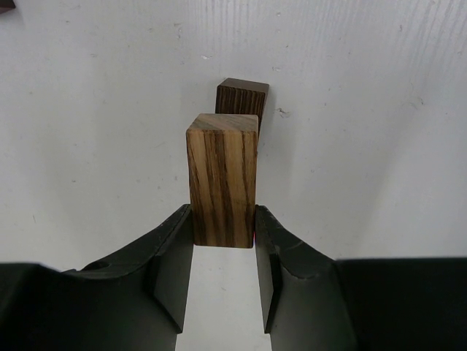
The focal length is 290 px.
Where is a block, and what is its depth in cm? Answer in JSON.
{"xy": [221, 140], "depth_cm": 11.9}
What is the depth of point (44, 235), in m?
0.306
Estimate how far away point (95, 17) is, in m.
0.192
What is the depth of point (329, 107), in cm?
19.2
